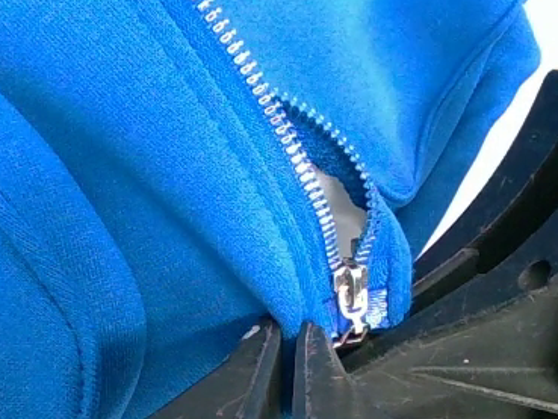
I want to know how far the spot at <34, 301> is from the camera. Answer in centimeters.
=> 11.9 cm
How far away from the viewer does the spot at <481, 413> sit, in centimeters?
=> 15.6 cm
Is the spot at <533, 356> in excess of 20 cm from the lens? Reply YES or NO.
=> NO
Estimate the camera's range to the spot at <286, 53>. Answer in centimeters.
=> 18.3 cm
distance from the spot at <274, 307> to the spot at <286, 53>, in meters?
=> 0.088 m
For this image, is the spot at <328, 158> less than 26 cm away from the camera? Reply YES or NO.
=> YES
